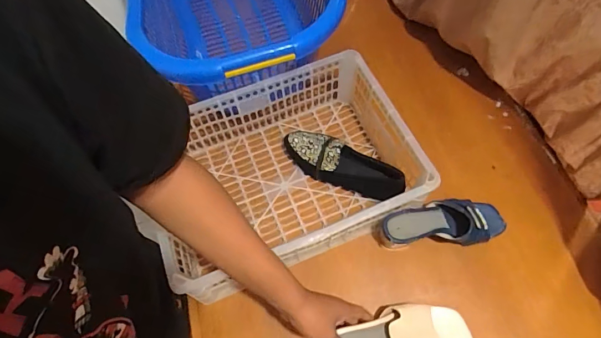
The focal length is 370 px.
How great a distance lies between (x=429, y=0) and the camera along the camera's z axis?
31.73 inches

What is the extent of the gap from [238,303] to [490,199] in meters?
0.51

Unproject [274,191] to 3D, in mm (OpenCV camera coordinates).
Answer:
(-52, 45, 734)

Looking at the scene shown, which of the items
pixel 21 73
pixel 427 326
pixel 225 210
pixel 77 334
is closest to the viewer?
pixel 21 73

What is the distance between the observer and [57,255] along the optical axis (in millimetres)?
229

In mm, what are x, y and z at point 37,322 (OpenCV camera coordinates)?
(-162, 94, 226)

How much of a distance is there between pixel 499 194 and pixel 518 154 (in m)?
0.10

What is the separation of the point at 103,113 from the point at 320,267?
0.48 m

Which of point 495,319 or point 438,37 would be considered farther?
point 438,37

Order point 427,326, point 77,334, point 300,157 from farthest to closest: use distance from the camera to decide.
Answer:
point 300,157 > point 427,326 > point 77,334

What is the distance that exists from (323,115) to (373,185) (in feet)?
0.68

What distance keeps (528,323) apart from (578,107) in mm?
384

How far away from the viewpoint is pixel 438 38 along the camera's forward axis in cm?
84.6

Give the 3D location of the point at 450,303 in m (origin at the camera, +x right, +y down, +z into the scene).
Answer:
(0.258, 0.232, 0.632)

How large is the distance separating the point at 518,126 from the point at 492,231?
256 millimetres

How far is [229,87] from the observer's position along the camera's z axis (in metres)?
0.69

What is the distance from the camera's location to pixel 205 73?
615mm

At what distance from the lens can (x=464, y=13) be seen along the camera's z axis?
67.9cm

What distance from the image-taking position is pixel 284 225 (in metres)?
0.70

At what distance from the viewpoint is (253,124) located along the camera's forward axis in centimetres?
80.5

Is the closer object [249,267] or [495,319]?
[249,267]

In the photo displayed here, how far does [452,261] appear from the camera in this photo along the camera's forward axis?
664 millimetres

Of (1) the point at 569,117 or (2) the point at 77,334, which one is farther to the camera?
(1) the point at 569,117
